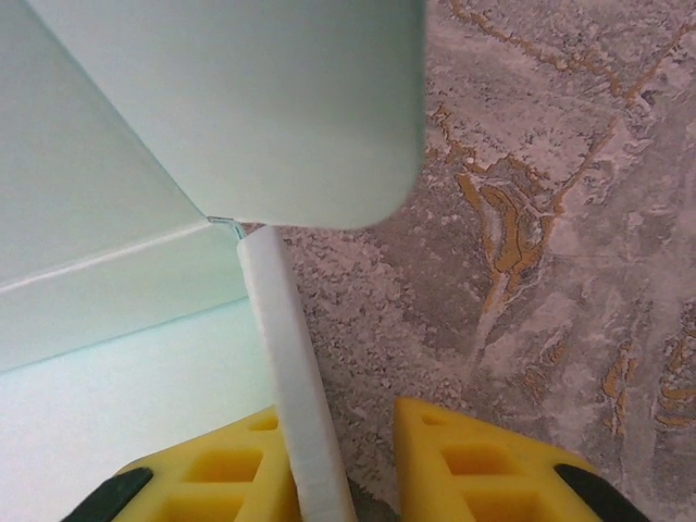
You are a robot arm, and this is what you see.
Which sits in front relative to the camera, the surface at (20, 260) or the surface at (523, 289)? Return JSON.
=> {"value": "surface at (20, 260)"}
Of the surface at (258, 49) and the surface at (12, 337), which has the smaller depth? Return JSON.
=> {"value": "surface at (258, 49)"}
Would you say the surface at (363, 320) or the surface at (296, 434) is farther from the camera? Return JSON.
=> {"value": "surface at (363, 320)"}
What's the camera depth reading for the paper box at (164, 131)? Measure in centimetres. Return JSON.
=> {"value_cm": 4.9}
Please tell me the depth of the surface at (663, 320) as seen from the camera. Measure in centimetres. Return JSON.
=> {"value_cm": 9.8}
In three-dimensional space, how far apart are the surface at (258, 49) and the paper box at (164, 131)? Measure in centimetres. Return JSON.
=> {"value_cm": 1.7}
Report the point-to-point distance between the surface at (663, 320) and the surface at (12, 337). Measure in centimetres. Return JSON.
=> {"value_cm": 15.3}
